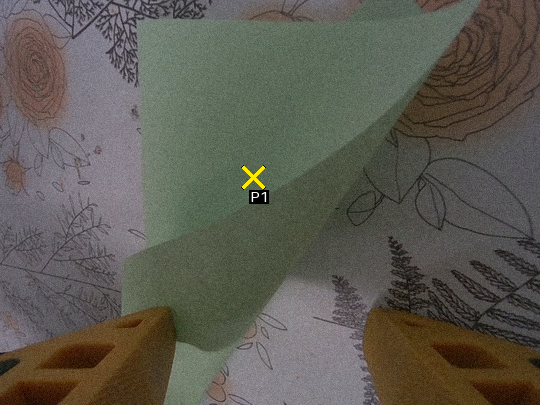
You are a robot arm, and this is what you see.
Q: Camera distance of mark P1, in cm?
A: 8.9 cm.
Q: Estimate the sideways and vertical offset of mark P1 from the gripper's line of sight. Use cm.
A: 0.5 cm to the left / 3.9 cm up.
